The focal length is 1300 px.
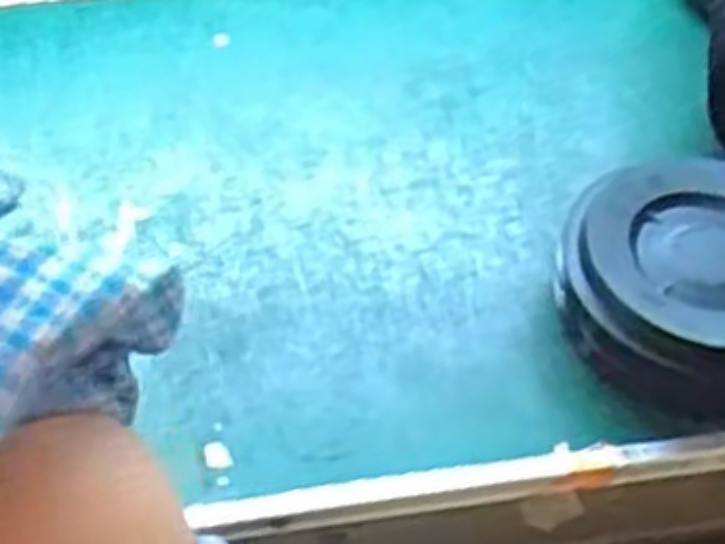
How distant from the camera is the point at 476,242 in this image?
66.0 centimetres

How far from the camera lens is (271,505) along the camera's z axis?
551 mm

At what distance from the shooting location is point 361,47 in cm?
72.4

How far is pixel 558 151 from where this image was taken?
2.323 feet

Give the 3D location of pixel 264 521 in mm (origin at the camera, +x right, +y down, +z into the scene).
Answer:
(-42, 106, 554)

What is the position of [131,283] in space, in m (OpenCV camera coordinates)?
(-0.041, 0.002, 0.227)

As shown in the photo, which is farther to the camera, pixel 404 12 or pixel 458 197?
pixel 404 12

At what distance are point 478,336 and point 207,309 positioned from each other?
0.425 ft

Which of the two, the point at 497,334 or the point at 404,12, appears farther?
the point at 404,12

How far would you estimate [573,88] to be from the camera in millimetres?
738

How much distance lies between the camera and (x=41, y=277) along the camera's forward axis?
217mm

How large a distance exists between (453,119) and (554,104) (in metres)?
0.061

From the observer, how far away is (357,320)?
0.621 m

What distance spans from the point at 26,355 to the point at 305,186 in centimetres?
46.1

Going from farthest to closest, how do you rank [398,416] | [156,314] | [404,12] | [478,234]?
[404,12], [478,234], [398,416], [156,314]

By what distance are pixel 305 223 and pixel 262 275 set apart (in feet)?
0.134

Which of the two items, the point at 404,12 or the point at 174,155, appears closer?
the point at 174,155

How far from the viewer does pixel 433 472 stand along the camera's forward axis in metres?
0.571

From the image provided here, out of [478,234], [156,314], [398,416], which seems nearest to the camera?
[156,314]

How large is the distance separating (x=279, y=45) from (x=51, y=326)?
20.56 inches

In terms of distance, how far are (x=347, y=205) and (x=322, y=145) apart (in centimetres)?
4.1

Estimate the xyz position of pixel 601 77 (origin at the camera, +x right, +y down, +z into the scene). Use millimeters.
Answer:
(132, -109, 744)

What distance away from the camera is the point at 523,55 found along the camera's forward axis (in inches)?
29.28
